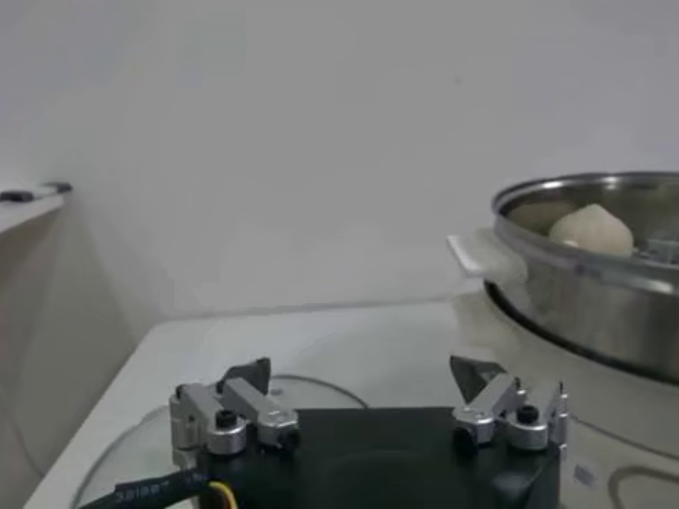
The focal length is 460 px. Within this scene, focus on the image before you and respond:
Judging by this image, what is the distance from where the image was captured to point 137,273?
68.5cm

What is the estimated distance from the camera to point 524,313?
0.34 meters

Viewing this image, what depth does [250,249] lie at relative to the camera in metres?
0.68

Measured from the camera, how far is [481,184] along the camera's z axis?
652mm

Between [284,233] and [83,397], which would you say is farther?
[83,397]

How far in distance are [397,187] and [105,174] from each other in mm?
412

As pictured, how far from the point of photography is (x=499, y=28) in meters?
0.58

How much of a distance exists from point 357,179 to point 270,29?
8.76 inches

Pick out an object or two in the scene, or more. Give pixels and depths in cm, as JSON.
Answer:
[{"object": "steamer", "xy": [625, 311], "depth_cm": 26.9}]

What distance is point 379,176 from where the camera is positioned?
2.115 ft

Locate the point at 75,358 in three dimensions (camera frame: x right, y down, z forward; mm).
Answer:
(-429, 169, 730)

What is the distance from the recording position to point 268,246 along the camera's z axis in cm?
67.7

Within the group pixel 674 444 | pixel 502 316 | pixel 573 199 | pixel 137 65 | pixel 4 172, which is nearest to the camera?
pixel 674 444

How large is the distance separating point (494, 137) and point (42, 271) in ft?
2.27

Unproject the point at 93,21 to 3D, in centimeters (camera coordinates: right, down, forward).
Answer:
(-31.0, -29.3, 56.8)

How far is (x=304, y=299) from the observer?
27.87 inches

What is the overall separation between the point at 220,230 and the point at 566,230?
0.46m

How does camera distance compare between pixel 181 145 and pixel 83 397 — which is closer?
pixel 181 145
